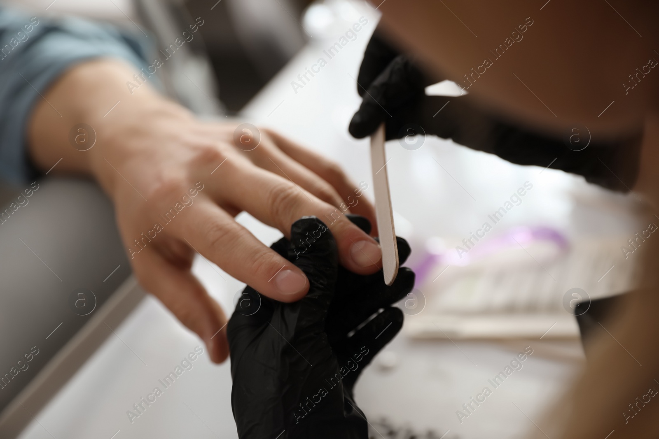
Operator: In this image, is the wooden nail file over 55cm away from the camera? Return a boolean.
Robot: False
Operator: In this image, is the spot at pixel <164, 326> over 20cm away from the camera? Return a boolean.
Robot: True
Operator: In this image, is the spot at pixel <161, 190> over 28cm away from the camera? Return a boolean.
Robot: True
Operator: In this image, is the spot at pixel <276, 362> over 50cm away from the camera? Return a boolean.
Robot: False
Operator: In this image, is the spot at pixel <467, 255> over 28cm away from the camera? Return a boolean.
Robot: True
